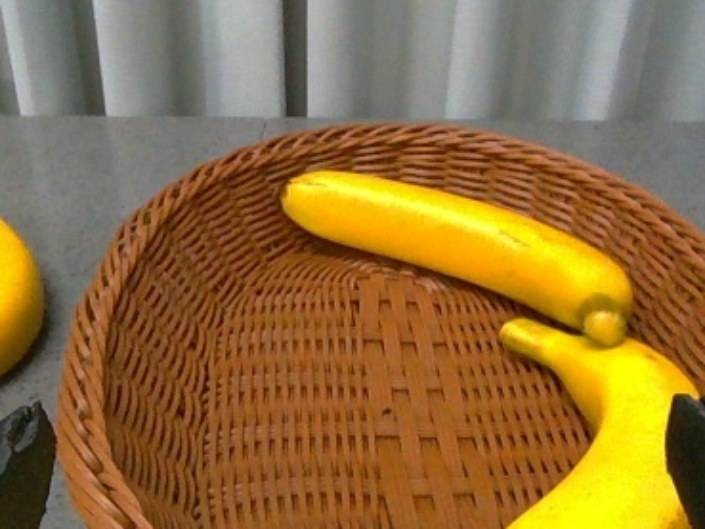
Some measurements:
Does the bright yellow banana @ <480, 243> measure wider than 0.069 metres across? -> No.
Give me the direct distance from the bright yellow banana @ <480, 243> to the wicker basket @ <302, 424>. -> Approximately 0.127 metres.
